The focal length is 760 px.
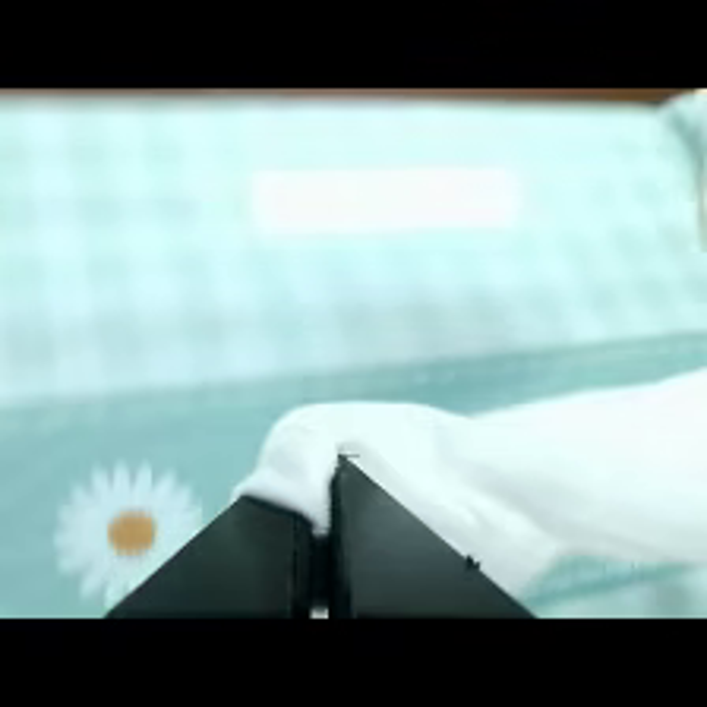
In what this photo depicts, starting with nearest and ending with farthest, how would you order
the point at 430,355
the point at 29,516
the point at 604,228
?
the point at 29,516
the point at 430,355
the point at 604,228

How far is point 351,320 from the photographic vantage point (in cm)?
75.5

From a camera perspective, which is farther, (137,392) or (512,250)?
(512,250)

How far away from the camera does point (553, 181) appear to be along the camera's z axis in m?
0.937

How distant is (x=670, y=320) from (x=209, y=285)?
1.750 feet

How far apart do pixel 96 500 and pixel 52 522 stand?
3.7 cm

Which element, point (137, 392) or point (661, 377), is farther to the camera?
point (661, 377)

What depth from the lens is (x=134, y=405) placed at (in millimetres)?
650

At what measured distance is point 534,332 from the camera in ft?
2.671

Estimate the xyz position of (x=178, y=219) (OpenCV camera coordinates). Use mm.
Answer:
(-150, -146, 756)

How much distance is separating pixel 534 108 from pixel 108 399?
679 millimetres

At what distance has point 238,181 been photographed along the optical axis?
0.800m

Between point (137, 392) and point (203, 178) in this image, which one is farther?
point (203, 178)

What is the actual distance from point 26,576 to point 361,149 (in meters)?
0.572

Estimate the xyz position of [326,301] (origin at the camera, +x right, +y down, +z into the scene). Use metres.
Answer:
(-0.003, -0.064, 0.758)

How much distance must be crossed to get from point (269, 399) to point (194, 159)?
11.23 inches

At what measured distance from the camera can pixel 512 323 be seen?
0.811m

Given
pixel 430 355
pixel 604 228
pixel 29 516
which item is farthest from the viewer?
pixel 604 228

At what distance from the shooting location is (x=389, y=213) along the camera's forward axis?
83.8cm

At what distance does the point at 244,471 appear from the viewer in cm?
64.7

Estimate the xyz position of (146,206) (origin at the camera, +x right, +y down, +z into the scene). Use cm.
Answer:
(-18.1, -15.8, 75.2)

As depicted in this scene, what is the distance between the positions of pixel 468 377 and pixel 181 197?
343 mm

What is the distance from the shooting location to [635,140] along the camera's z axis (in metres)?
1.021
